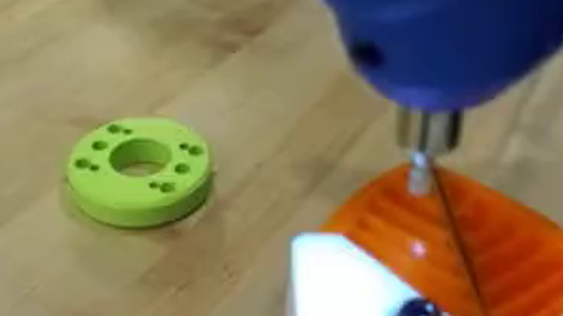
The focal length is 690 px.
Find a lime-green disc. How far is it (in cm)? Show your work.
Position in the image: (137, 172)
Opposite edges: (65, 173), (212, 173)
Apparent size = 212 - 65 = 147 px
Actual size: about 8.8 cm
Distance from the camera = focal length * actual size / apparent size = 690 * 8.8 / 147 = 41.3 cm
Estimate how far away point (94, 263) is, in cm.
38.6
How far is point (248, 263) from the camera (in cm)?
39.2
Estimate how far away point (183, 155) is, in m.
0.43
